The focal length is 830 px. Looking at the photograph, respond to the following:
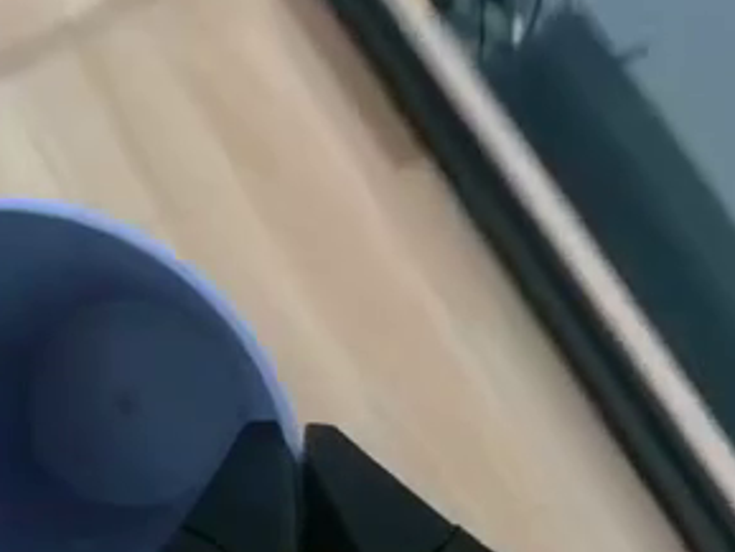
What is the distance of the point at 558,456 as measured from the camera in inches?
14.12

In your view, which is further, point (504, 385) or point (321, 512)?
point (504, 385)

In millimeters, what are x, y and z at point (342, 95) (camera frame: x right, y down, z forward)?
(-13, -82, 384)

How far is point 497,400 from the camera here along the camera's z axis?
1.049ft

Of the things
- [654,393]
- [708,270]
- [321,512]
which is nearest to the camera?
[321,512]

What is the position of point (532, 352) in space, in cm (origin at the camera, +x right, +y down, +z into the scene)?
(6.9, 3.3, 36.9)

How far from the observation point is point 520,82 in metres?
0.780

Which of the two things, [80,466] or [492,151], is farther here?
[492,151]

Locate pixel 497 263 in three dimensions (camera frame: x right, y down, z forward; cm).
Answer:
(5.5, -0.5, 37.7)

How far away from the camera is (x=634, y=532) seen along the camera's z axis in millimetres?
355

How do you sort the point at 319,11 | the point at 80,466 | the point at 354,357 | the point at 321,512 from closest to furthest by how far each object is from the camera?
the point at 321,512 → the point at 80,466 → the point at 354,357 → the point at 319,11

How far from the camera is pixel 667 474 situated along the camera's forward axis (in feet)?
1.148

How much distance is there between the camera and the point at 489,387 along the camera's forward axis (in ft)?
1.052

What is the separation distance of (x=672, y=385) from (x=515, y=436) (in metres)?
0.085

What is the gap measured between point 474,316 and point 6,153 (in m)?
0.210

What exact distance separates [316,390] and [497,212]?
11.7 cm

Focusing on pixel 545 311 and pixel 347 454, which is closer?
pixel 347 454

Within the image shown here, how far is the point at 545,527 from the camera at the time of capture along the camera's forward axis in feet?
1.017

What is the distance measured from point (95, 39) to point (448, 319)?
18.7 centimetres

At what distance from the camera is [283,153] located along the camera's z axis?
337 millimetres

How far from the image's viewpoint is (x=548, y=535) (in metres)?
0.310

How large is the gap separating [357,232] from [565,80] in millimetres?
513

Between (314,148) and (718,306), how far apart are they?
522 millimetres
